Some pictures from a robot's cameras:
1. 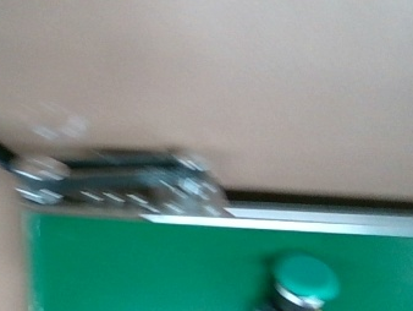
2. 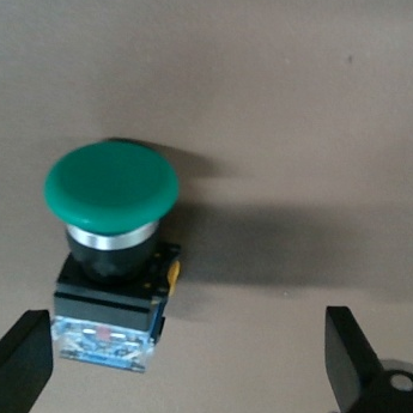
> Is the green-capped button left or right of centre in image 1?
right
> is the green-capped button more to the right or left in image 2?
left
